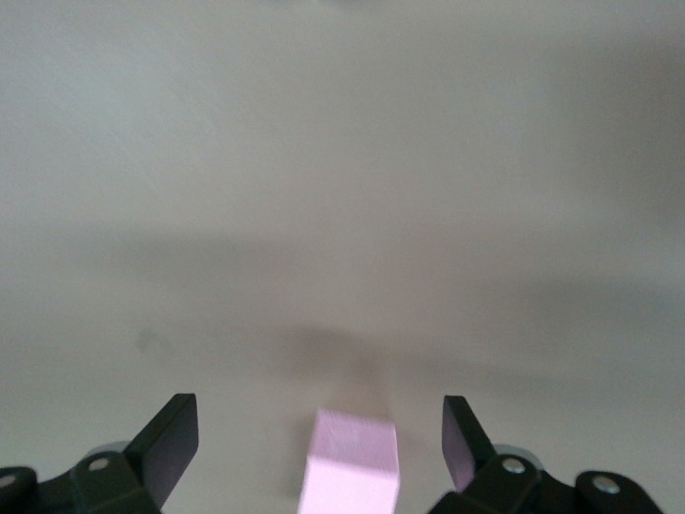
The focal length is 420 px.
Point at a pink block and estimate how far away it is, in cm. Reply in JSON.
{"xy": [353, 466], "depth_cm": 26.0}
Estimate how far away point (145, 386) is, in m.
0.323
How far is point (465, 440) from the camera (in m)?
0.121
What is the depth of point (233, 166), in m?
0.287
